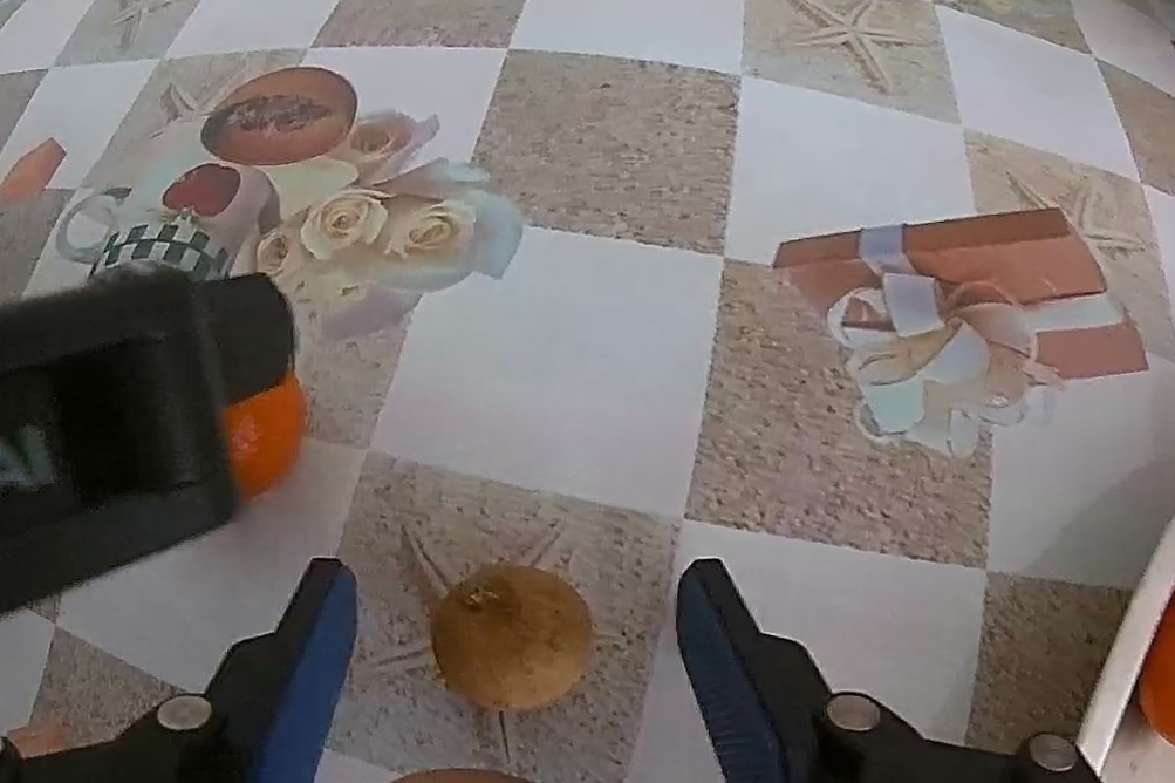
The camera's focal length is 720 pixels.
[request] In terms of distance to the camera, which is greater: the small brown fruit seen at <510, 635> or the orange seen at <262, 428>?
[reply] The more distant is the orange.
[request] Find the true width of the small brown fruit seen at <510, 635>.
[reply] I'd put it at 2.6 centimeters.
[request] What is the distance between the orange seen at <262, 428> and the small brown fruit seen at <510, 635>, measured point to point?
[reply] ~6.1 centimeters
